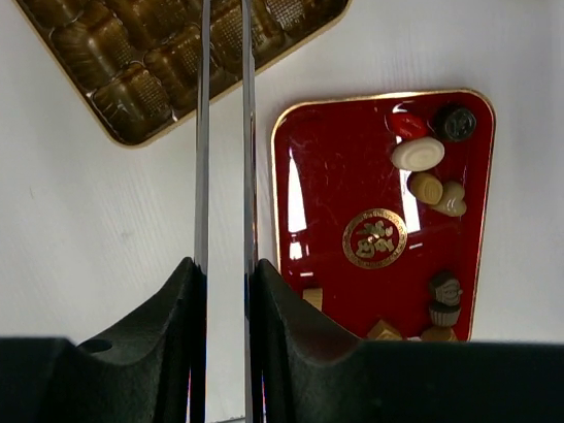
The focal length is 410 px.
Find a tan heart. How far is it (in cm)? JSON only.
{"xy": [451, 205], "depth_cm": 32.3}
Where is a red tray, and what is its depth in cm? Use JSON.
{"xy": [335, 174], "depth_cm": 32.8}
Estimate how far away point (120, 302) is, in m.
0.372
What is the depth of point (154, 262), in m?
0.358
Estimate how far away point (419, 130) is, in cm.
30.6
